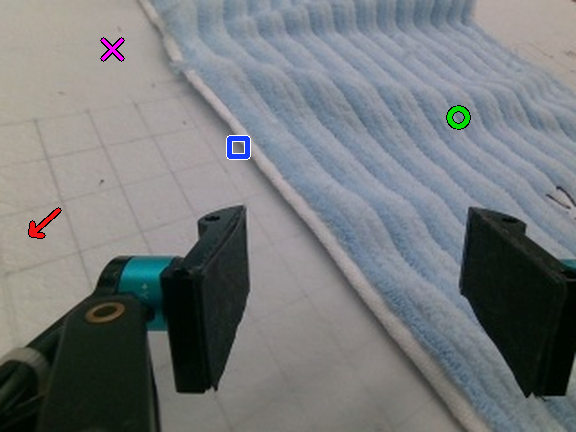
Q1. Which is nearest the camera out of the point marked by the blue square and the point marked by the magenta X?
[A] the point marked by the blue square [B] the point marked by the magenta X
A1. [A]

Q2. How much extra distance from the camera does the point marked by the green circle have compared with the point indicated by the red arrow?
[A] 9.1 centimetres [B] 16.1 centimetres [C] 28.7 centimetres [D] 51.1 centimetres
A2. [A]

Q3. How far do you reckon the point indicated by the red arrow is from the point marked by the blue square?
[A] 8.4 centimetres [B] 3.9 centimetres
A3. [A]

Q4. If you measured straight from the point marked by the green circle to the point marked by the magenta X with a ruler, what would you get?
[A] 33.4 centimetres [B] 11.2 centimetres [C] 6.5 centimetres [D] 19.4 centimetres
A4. [D]

